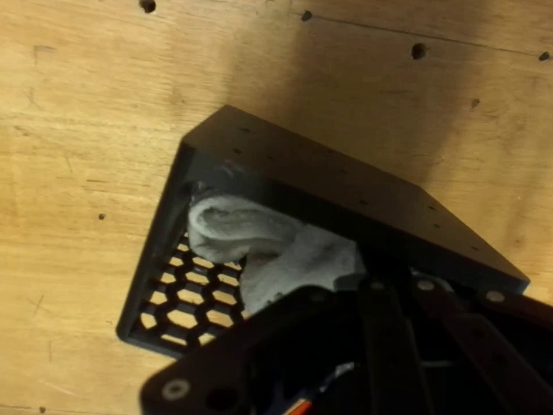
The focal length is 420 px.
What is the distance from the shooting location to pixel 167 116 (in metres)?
0.264

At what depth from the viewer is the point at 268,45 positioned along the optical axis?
249 mm

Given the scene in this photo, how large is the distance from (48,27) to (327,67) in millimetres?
160

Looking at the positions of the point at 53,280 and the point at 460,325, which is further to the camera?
the point at 53,280

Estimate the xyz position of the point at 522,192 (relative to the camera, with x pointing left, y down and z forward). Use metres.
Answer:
(-0.166, -0.010, 0.278)

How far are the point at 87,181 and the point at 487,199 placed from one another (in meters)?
0.264

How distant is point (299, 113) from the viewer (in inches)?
10.31

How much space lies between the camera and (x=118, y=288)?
0.996 ft

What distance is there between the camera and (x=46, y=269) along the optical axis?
0.299m

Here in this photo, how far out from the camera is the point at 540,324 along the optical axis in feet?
0.338

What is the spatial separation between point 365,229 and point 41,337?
0.279m

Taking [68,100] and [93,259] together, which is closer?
[68,100]

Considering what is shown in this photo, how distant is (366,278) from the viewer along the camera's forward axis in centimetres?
13.0

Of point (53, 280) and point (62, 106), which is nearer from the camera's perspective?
point (62, 106)

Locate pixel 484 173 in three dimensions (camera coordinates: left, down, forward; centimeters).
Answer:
(-13.8, -2.2, 27.4)

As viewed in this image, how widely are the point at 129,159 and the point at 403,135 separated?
6.88 inches

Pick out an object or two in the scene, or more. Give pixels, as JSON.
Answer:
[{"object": "grey-white towel", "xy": [305, 260]}]

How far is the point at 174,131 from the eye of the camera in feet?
0.875
